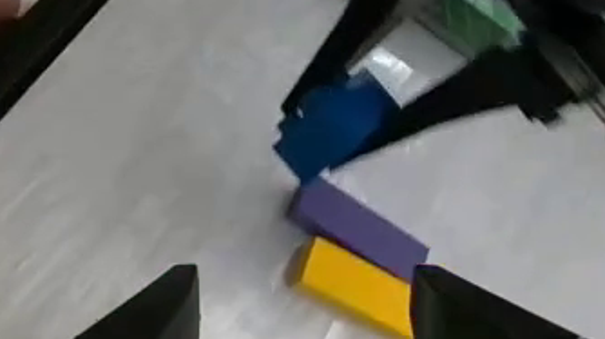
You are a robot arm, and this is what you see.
**The yellow block located at column 334, row 276 - right of the hand or not?**
Yes.

**Is the small blue square block located at column 345, row 107 within a radius of 26 centimeters around the gripper fingertips?**
Yes.

**How far must you still advance to be level with the yellow block located at column 334, row 276, in cm? No need to be exact.**
Roughly 16 centimeters.

